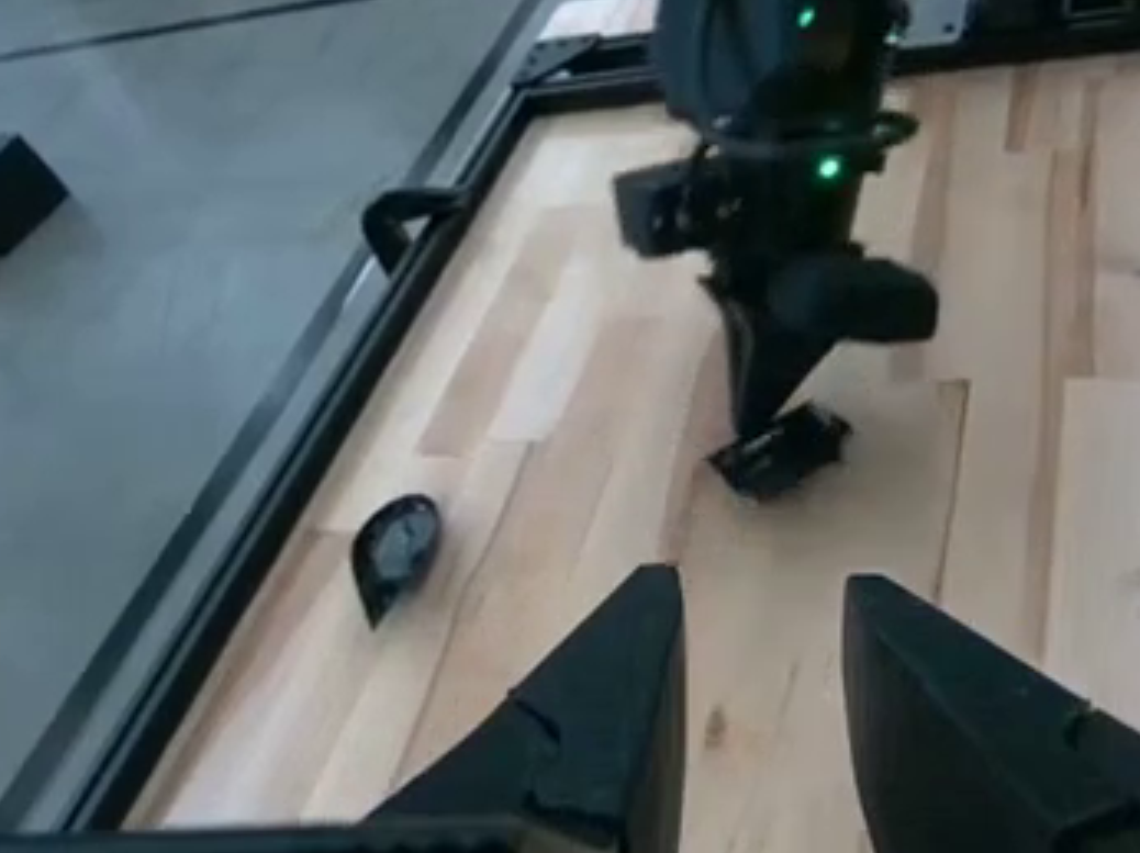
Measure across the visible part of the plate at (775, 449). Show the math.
Actual size ≈ 6.5 cm
Opposite edges: (730, 485), (844, 419)
Apparent size = √((844 − 730)² + (485 − 419)²) = 132 px
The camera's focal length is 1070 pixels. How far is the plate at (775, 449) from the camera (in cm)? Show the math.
Depth = focal length × actual size ÷ apparent size = 1070 × 6.5 ÷ 132 = 52.7 cm
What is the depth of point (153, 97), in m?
3.408
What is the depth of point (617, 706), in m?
0.075
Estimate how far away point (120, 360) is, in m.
2.451
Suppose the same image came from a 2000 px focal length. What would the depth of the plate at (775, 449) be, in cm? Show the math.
Depth = focal length × actual size ÷ apparent size = 2000 × 6.5 ÷ 132 = 98.5 cm
